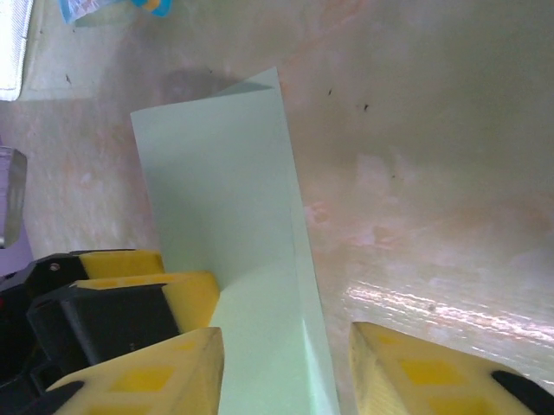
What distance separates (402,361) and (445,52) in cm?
9.3

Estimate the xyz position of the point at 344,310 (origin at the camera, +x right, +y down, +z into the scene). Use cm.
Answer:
(3.0, 4.7, 15.5)

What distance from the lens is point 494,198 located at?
0.348ft

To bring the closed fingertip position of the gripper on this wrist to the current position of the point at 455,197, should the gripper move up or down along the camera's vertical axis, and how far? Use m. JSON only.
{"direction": "up", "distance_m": 0.040}

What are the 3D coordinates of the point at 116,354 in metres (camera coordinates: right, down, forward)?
(-0.062, 0.056, 0.128)

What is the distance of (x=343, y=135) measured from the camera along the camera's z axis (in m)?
0.135

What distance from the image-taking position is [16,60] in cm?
34.7

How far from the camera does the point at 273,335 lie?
7.58 inches

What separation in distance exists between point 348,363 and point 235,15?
0.572 feet

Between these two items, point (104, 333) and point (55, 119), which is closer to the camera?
point (104, 333)

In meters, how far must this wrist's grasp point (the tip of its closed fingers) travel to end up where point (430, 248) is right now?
0.065

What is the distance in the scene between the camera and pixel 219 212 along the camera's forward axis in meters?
0.198

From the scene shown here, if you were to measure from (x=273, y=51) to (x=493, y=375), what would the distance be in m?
0.139

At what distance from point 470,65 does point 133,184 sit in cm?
23.4

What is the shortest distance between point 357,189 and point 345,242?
24 millimetres

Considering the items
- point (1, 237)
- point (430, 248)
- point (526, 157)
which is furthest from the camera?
point (1, 237)

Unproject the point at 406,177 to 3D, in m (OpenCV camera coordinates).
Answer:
(0.046, -0.011, 0.123)

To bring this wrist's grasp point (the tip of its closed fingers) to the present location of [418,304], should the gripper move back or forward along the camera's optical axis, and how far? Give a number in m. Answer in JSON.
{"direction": "forward", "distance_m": 0.038}

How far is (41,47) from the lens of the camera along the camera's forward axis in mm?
318

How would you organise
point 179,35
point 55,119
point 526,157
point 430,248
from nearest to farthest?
point 526,157, point 430,248, point 179,35, point 55,119

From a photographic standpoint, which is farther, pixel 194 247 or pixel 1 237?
pixel 194 247

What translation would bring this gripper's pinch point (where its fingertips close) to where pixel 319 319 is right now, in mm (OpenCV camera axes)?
(18, 19, 73)

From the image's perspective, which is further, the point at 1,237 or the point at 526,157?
the point at 1,237

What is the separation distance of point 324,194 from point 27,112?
1.357ft

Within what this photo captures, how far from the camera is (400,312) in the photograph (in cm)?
13.7

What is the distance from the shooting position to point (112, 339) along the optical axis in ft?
0.417

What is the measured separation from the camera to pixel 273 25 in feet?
0.475
